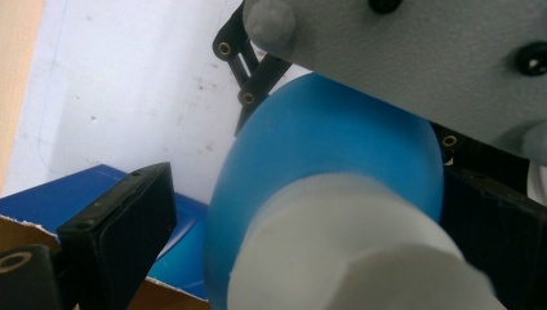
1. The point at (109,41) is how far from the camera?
345 millimeters
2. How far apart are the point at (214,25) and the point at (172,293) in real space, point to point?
328 millimeters
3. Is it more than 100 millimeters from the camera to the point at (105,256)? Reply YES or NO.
NO
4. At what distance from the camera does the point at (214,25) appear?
337 millimeters
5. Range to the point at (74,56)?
349 millimeters
